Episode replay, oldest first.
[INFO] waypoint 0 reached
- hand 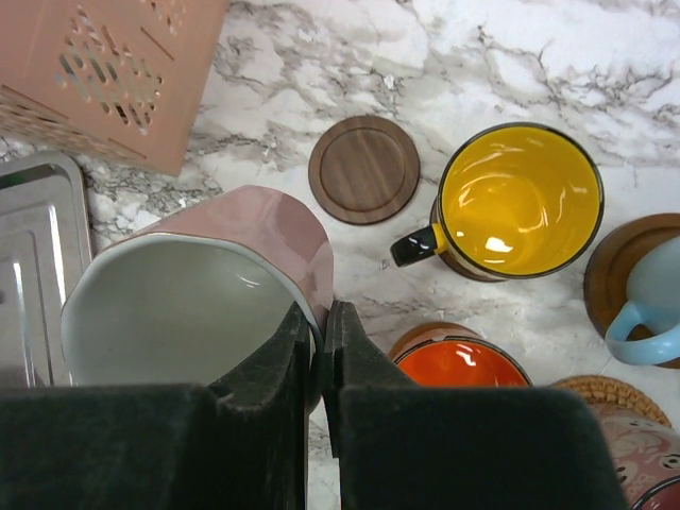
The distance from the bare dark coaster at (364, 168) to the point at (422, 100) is 0.073 meters.
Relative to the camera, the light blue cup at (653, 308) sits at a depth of 0.256 meters.
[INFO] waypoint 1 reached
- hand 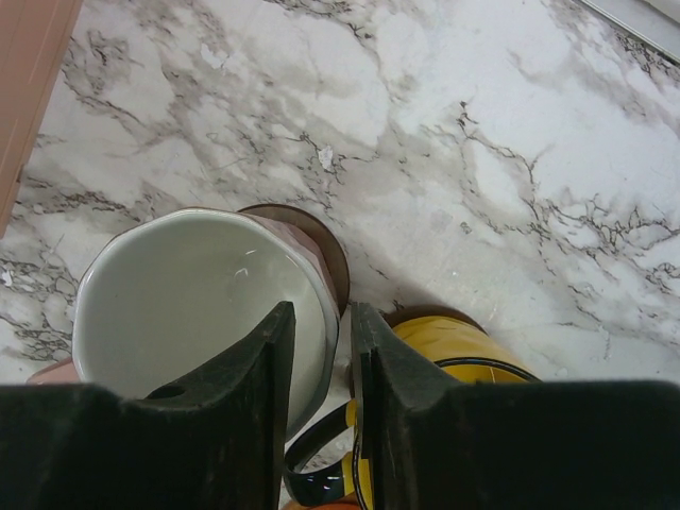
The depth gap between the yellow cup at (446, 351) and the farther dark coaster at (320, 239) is 0.077 meters.
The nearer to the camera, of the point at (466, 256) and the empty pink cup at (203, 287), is the empty pink cup at (203, 287).
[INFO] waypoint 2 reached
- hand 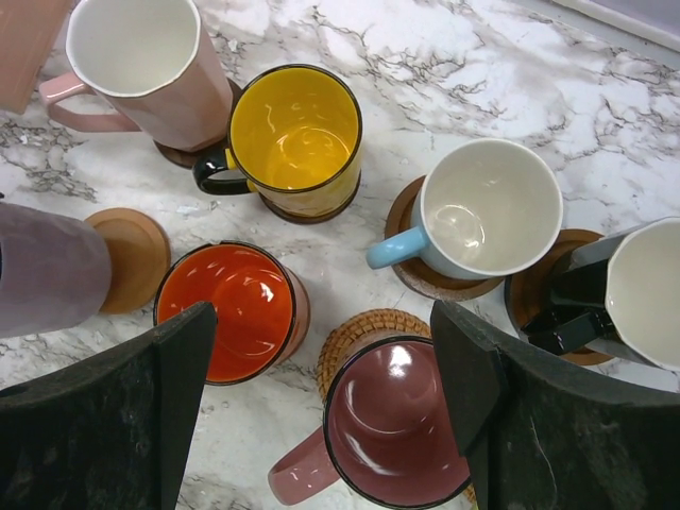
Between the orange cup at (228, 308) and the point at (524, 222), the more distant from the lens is the orange cup at (228, 308).
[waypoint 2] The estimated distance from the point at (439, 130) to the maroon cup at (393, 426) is 0.249 meters.
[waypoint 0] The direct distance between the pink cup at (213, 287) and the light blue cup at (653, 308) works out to 0.261 meters.
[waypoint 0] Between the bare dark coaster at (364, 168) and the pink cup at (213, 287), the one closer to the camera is the pink cup.
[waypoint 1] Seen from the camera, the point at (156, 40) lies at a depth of 0.236 meters.
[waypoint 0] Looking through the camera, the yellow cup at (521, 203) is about 0.306 meters away.
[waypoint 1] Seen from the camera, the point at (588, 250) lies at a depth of 0.244 meters.
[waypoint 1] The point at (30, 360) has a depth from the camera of 0.254 meters.
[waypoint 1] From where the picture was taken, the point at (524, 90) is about 0.236 meters away.
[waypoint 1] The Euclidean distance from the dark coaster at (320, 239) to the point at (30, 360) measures 0.195 meters.
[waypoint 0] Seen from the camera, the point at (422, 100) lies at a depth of 0.340 meters.
